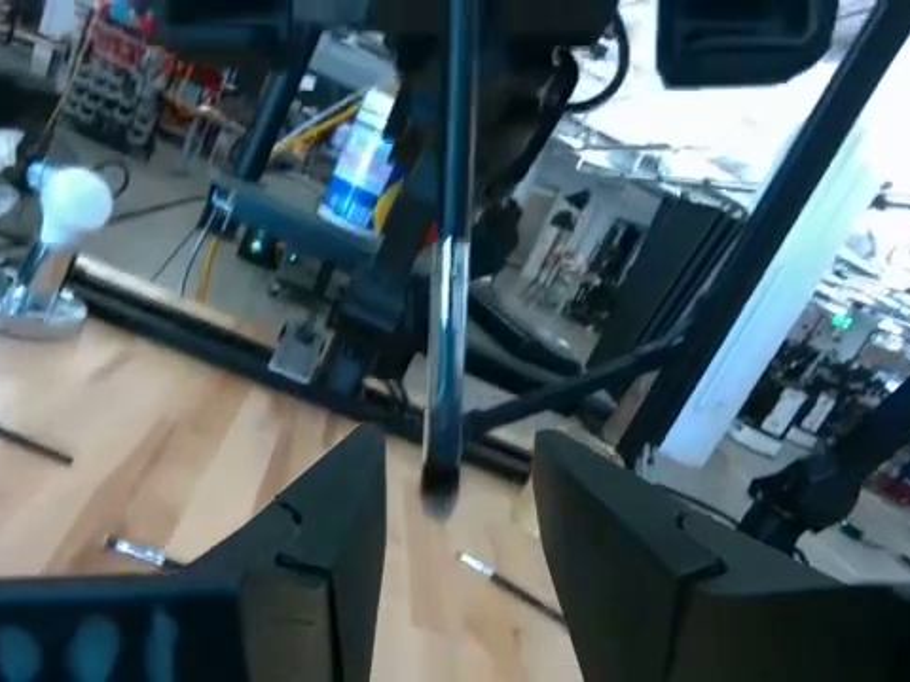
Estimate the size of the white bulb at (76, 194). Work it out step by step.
Real size ≈ 6.5 cm
Edges: (76, 167), (76, 241)
Size in pixels = 241 - 167 = 74 px
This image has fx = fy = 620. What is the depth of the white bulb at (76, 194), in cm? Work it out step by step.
Distance from the camera = focal length * real size / size in pixels = 620 * 6.5 / 74 = 54.5 cm
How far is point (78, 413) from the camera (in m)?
0.485
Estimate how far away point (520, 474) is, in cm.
73.5
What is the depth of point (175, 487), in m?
0.453
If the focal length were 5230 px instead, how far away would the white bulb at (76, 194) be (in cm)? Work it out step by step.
Distance from the camera = focal length * real size / size in pixels = 5230 * 6.5 / 74 = 459.4 cm
